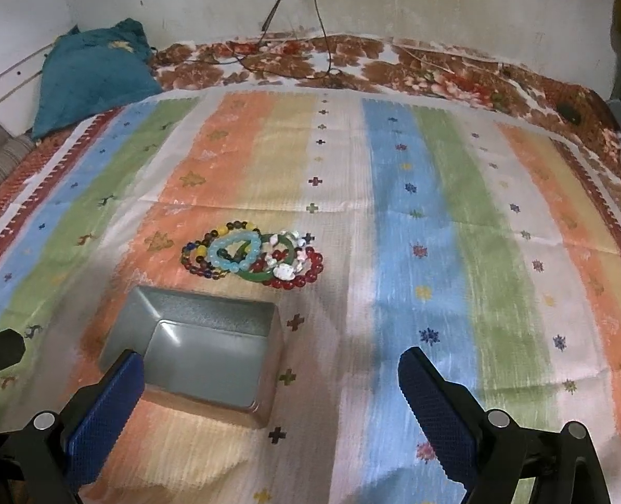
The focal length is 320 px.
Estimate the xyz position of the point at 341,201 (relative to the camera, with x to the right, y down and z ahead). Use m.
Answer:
(0.043, -0.068, 0.433)

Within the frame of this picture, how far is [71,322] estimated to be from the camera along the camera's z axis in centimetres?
29.2

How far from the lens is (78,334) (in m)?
0.28

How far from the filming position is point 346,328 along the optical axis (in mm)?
311

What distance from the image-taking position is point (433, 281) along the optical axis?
13.83 inches

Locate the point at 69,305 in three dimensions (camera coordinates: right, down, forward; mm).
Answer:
(-294, 64, 308)

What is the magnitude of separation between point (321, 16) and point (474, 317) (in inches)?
38.03

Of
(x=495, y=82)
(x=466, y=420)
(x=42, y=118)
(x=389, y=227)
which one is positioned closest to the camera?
(x=466, y=420)

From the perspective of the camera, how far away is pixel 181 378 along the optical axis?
26.9 centimetres

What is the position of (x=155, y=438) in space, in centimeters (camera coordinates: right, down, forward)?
(-13.6, 16.8, 22.7)

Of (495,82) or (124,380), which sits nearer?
(124,380)

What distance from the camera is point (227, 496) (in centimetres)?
19.2

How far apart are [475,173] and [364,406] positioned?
17.26 inches

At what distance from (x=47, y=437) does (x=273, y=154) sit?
0.51 m

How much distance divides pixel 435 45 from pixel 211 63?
0.70 m

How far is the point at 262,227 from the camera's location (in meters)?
0.40

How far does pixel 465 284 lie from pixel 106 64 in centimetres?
99.2

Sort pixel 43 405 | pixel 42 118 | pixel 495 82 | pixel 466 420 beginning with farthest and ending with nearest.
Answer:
1. pixel 495 82
2. pixel 42 118
3. pixel 43 405
4. pixel 466 420

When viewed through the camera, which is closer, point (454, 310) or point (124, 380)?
point (124, 380)

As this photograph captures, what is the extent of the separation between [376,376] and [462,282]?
0.17 meters

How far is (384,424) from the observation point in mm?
243

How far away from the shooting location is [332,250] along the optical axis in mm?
377

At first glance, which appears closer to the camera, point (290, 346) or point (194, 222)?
point (290, 346)
